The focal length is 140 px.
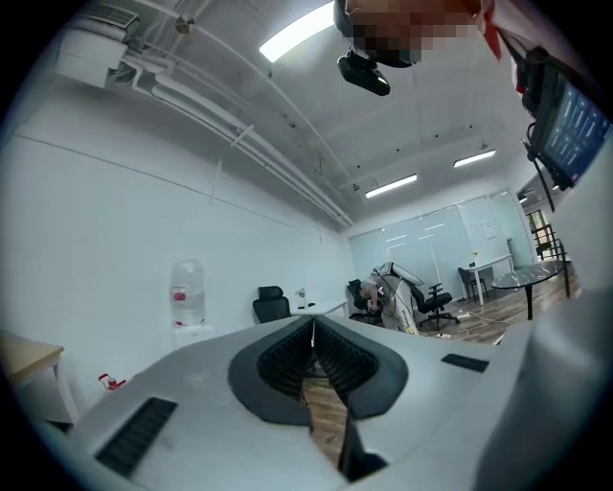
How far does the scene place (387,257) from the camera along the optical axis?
3.797m

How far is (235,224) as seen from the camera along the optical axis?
1607 millimetres

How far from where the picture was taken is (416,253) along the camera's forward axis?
3.347 metres

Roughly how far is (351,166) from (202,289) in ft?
12.645

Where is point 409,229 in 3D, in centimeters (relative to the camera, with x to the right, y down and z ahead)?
(272.2, -43.2, 354.2)

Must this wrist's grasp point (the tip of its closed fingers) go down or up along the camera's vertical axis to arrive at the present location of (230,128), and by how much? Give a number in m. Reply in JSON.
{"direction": "up", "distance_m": 1.367}

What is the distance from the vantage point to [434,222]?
3.141 m

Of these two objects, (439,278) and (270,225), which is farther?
(439,278)

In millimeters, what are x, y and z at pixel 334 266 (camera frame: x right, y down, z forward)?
(624, 544, 3719)

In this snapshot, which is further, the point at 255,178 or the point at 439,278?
the point at 439,278

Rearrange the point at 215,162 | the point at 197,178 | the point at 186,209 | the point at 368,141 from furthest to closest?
the point at 368,141, the point at 215,162, the point at 197,178, the point at 186,209

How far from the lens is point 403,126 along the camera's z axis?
216.6 cm

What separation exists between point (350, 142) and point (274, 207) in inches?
84.54

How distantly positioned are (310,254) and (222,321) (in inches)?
77.95

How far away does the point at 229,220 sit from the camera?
155.3 centimetres

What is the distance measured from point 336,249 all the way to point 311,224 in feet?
4.266

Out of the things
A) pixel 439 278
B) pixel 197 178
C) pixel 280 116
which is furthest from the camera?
pixel 439 278

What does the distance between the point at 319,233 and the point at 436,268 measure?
3.140 meters

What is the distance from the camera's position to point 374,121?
84.33 inches

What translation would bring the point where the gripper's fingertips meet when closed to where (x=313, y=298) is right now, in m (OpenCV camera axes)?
(0.043, 0.910, 2.404)

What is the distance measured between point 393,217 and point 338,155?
2319 millimetres

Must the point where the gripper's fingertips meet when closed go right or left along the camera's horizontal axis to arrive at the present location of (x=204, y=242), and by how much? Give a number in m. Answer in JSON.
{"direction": "left", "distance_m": 1.056}

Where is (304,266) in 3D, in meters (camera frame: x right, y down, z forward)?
(-0.121, 0.376, 2.580)

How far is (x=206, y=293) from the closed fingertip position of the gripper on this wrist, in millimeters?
1452

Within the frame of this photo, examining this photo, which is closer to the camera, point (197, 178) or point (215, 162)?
point (197, 178)

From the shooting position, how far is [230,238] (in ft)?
4.948

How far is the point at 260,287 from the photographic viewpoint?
1662 mm
